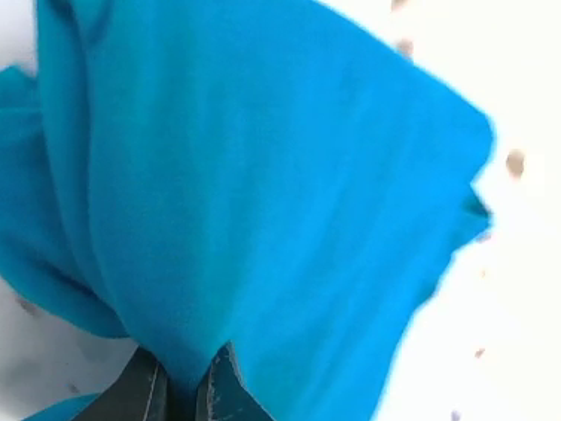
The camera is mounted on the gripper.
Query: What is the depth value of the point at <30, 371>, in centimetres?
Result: About 21.1 centimetres from the camera.
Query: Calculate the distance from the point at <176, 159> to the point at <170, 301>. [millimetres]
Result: I get 37 millimetres.
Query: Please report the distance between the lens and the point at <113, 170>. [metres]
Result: Looks like 0.139 metres.
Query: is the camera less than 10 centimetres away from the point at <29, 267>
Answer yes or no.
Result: No.
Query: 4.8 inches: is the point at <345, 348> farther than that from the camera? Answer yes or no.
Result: Yes.
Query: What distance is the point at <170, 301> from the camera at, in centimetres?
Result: 13.1 centimetres.
